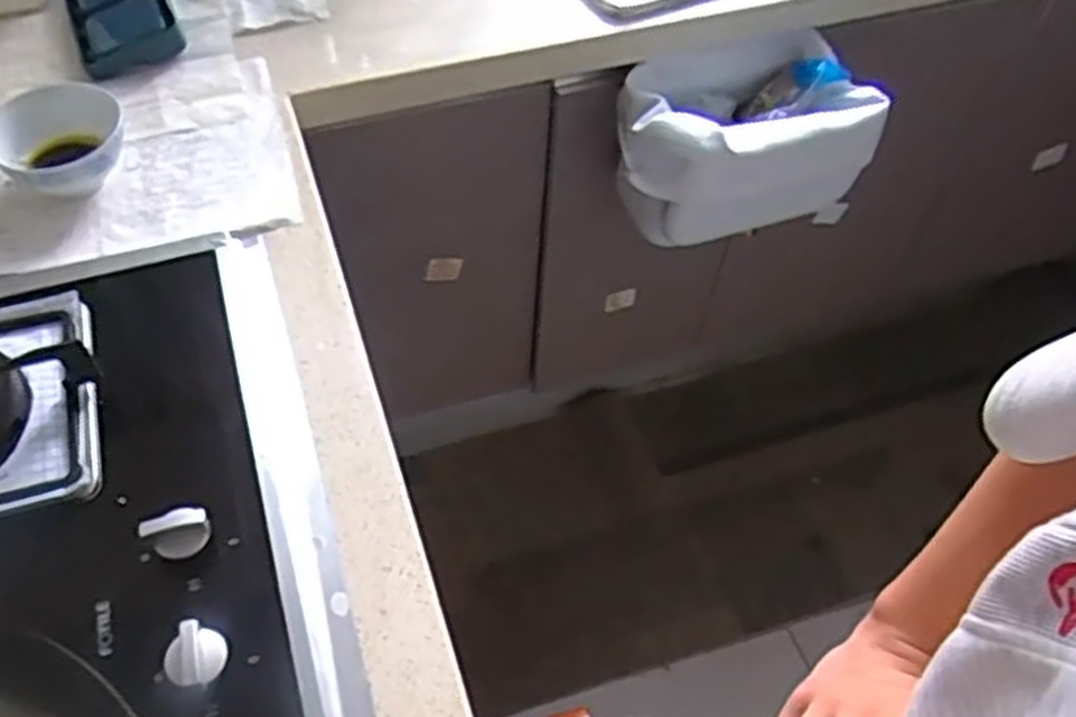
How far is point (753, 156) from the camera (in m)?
1.030
